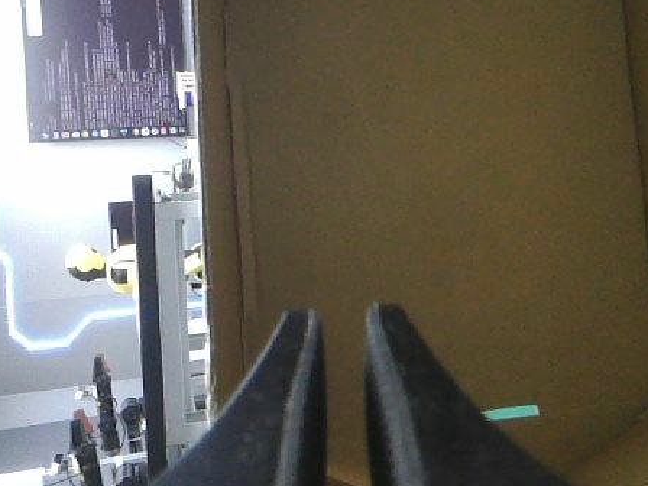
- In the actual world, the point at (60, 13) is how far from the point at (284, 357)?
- ~16 feet
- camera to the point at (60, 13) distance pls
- Around 14 feet.
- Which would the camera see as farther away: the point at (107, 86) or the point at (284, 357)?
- It's the point at (107, 86).
